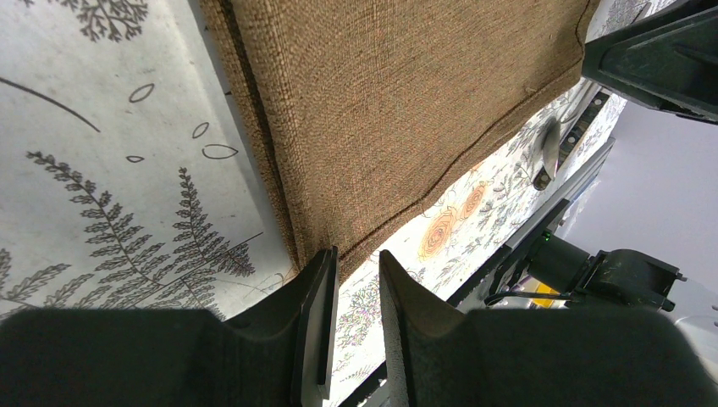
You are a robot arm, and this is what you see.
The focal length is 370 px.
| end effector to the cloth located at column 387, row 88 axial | 32 mm |
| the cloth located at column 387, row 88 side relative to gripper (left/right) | right |
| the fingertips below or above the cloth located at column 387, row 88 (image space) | below |
